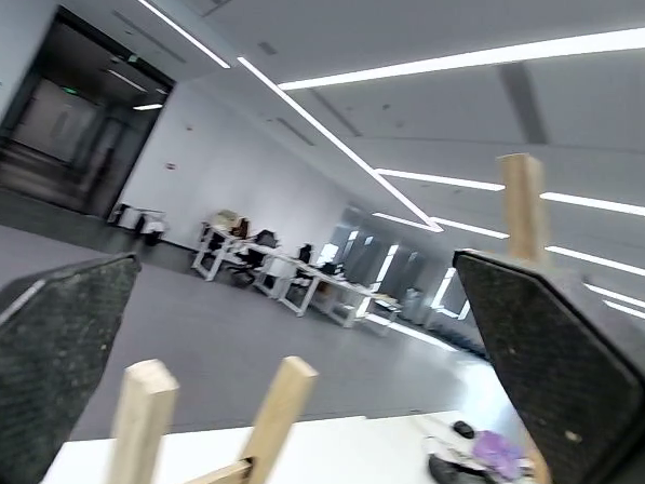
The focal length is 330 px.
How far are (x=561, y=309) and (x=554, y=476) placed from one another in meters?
0.04

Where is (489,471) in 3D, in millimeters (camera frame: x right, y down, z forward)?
(399, 547, 763)

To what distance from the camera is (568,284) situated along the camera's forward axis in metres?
0.07

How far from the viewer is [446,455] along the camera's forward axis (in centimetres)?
80.8

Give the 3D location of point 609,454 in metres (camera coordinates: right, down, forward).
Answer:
(0.055, 0.040, 0.060)

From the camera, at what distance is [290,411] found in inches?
8.74

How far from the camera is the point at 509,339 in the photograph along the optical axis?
0.262ft

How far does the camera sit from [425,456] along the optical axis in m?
0.76

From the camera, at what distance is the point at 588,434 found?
0.211 feet

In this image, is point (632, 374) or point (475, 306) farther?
point (475, 306)

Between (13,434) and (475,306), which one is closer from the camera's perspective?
(13,434)

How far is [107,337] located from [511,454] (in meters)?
1.06

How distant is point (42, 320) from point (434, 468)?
0.82 metres

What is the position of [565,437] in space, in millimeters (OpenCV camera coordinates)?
(52, 42, 69)

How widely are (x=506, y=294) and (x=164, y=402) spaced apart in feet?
0.57

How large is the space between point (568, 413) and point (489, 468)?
0.96 metres

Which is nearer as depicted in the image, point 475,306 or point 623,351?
point 623,351

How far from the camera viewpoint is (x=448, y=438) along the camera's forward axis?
3.127 ft

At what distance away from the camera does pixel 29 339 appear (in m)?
0.07

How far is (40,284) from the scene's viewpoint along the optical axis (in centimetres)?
7.0
